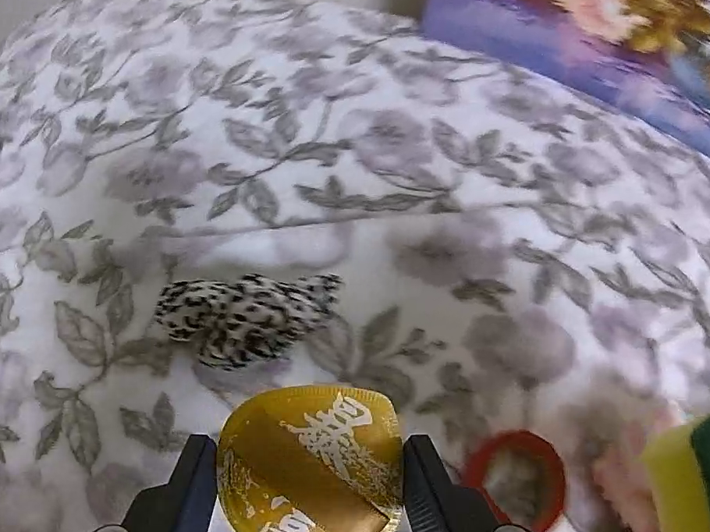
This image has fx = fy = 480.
Compare the leopard-print scrunchie with the round gold padded charm: which one is closer to the camera?

the round gold padded charm

depth of the floral blanket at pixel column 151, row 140

33.6 centimetres

How much does the leopard-print scrunchie measure along its longest side?

8.3 centimetres

